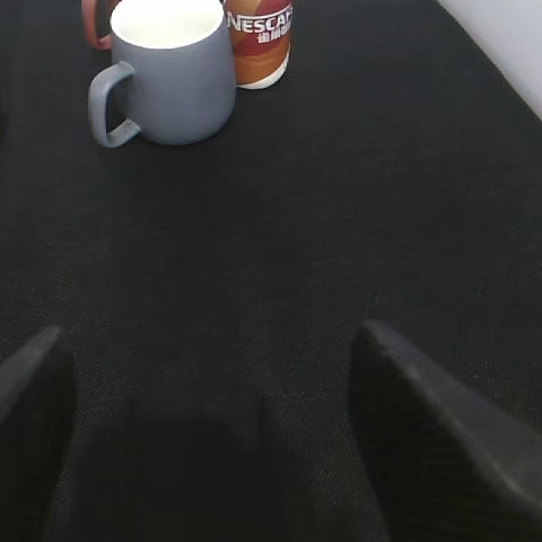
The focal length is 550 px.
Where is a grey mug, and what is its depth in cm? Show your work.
Position in the image: (166, 73)
Opposite edges: (98, 73), (234, 73)
Apparent span = 234 - 98 = 136 px
Actual span ≈ 7.7 cm
Depth = focal length × actual span / apparent span = 550 × 7.7 / 136 = 31.1 cm
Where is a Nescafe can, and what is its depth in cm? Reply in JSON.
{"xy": [260, 40], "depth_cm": 33.3}
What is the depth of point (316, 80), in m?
0.356
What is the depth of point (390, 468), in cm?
9.9
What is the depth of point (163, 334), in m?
0.256
